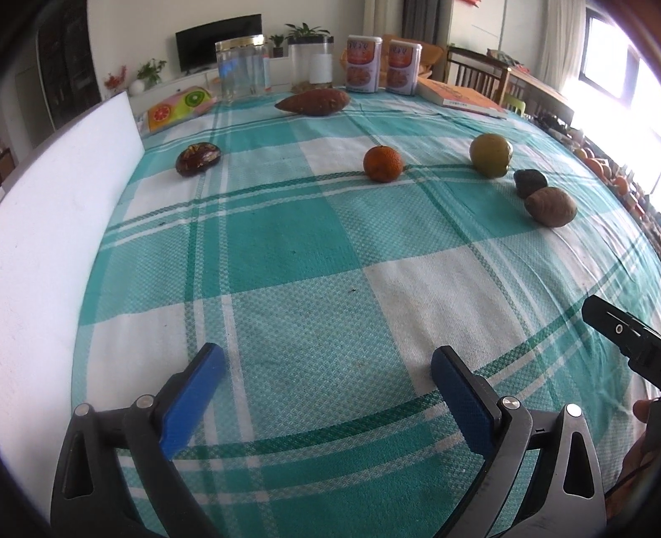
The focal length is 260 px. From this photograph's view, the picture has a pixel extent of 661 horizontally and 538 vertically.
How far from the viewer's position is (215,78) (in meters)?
1.807

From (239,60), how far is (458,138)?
36.3 cm

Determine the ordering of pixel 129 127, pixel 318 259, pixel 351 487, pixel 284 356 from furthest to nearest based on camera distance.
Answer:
1. pixel 129 127
2. pixel 318 259
3. pixel 284 356
4. pixel 351 487

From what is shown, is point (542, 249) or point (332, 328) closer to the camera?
point (332, 328)

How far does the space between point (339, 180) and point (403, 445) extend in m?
0.184

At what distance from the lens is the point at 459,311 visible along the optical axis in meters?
0.127

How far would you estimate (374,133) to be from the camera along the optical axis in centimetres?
26.7

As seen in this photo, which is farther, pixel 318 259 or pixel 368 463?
pixel 318 259

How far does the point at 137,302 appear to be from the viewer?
125 millimetres

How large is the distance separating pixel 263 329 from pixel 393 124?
303 mm

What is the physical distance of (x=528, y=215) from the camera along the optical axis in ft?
0.626

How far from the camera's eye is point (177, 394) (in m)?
0.068

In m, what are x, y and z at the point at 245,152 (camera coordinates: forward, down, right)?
(0.234, -0.118, -0.086)

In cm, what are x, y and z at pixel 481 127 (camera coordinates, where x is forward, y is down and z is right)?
(34.3, -24.7, 26.3)

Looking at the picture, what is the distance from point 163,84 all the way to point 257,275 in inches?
113.04

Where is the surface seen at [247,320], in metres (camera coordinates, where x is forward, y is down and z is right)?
(0.122, 0.026, -0.041)

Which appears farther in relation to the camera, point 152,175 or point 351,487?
point 152,175

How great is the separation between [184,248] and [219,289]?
0.047m

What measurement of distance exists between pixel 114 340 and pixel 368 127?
0.325 metres

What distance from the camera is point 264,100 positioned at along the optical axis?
365 mm

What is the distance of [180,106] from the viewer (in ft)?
1.003

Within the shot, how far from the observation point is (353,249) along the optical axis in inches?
6.02

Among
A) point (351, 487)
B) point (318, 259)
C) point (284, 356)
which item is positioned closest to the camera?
point (351, 487)
